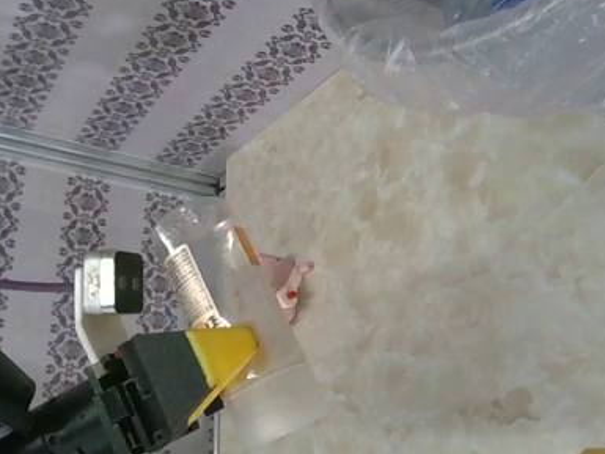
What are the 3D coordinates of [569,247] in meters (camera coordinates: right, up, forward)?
(0.203, -0.016, 0.482)

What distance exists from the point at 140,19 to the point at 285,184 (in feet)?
0.943

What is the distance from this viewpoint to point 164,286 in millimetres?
1014

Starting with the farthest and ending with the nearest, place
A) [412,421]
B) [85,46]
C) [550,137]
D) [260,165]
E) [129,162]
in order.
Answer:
[129,162] → [260,165] → [85,46] → [412,421] → [550,137]

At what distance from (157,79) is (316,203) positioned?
26.6cm

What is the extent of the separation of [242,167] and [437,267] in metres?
0.464

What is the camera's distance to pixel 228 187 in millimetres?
1011

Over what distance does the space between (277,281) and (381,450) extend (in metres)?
0.245

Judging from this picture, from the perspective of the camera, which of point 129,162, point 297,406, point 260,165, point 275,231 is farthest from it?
point 129,162

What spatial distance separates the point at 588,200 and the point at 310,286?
1.195 feet

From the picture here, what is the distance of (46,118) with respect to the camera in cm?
89.3

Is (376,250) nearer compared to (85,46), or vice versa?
(376,250)

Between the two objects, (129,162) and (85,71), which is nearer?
(85,71)

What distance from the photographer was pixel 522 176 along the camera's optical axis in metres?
0.531

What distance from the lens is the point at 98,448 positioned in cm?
36.3

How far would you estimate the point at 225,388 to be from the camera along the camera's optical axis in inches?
14.48

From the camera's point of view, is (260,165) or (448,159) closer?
(448,159)

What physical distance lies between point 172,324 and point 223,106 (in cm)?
36.9

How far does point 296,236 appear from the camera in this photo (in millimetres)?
811

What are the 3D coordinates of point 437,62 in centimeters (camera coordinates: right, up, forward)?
(4.7, 5.8, 22.3)

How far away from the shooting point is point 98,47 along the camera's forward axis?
2.434 ft

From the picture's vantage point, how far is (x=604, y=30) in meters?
0.185

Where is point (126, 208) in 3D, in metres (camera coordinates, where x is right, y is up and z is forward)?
(-0.293, 0.031, 1.016)
